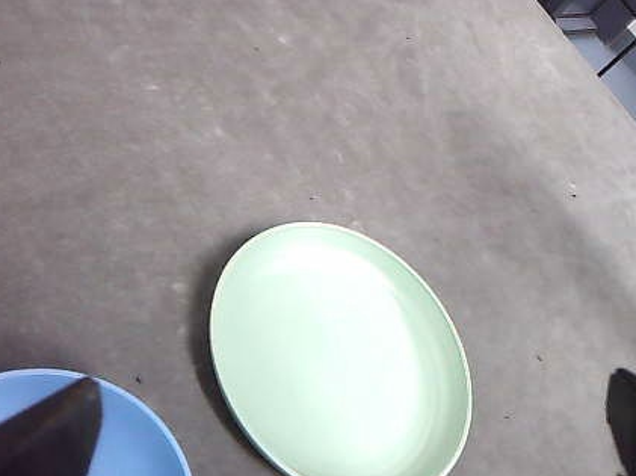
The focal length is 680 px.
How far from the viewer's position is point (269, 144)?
22.40 inches

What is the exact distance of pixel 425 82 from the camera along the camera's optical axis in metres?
0.745

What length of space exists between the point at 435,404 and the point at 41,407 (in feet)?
1.346

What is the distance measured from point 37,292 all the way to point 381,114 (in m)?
0.380

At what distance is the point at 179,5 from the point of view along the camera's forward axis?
60.9 centimetres

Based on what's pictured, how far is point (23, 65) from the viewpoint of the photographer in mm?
489

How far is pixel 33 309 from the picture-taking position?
397 millimetres

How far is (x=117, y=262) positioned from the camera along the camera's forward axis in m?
0.438

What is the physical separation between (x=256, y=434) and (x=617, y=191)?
2.018ft

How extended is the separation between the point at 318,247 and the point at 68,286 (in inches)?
6.93

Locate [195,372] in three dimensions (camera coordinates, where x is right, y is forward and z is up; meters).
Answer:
(-0.074, 0.421, -0.081)

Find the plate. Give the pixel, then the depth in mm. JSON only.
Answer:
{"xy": [342, 360], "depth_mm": 471}

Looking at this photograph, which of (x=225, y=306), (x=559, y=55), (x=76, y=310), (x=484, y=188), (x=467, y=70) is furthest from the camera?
(x=559, y=55)

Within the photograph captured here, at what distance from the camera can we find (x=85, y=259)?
42.9 cm

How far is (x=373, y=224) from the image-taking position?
1.896 feet

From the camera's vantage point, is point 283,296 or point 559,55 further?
point 559,55

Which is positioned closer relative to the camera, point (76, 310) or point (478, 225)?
point (76, 310)

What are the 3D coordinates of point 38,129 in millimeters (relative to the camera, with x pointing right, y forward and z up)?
(-184, 465, 72)
